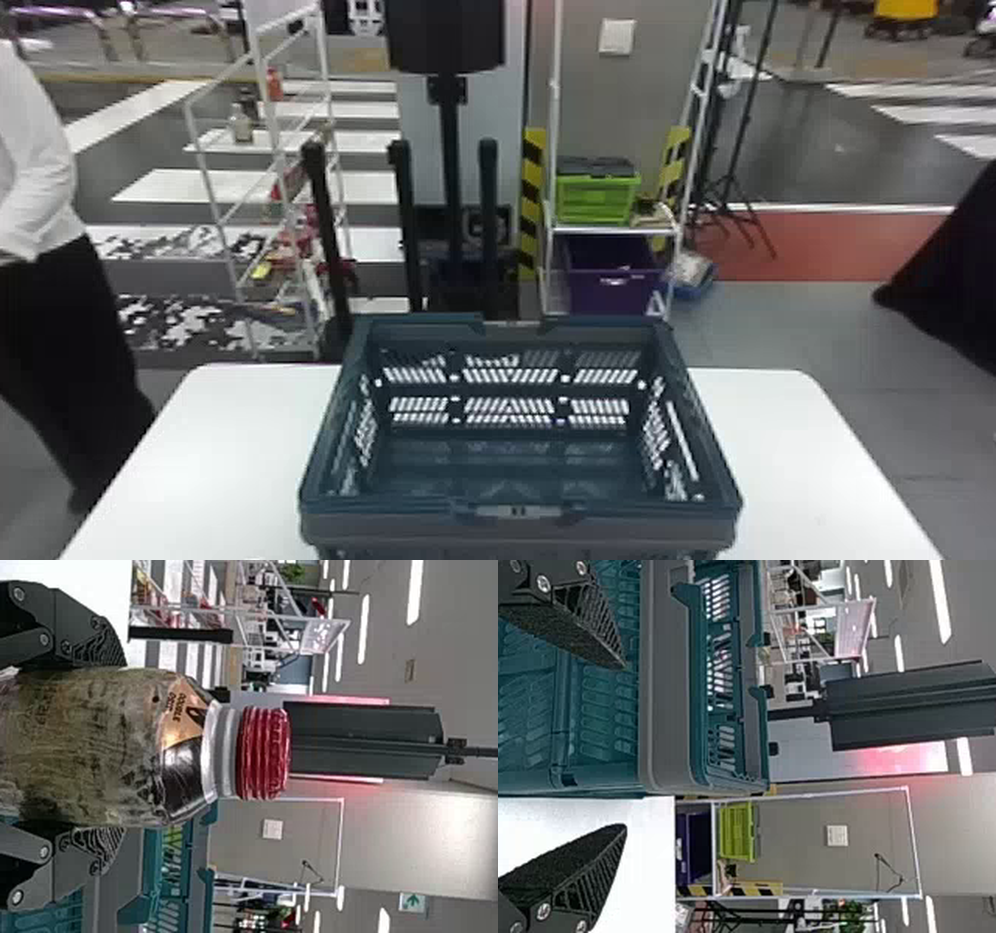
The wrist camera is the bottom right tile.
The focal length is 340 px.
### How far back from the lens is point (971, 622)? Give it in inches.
136.8 in

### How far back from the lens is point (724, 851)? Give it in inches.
79.2 in

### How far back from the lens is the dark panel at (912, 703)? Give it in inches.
56.1 in

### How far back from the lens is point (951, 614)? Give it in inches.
153.2 in

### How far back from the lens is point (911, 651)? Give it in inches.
193.8 in

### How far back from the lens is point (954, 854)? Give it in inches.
77.9 in

